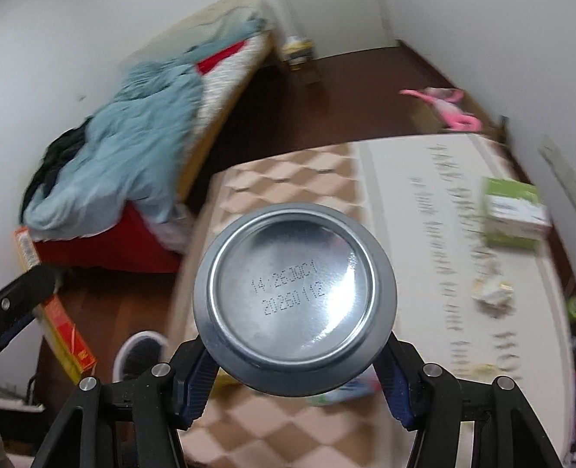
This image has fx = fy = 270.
[request] Point to the green box. Answer in JSON.
[reply] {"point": [512, 209]}
[request] Do you see a drink can anywhere? Answer in JSON.
[reply] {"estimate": true}
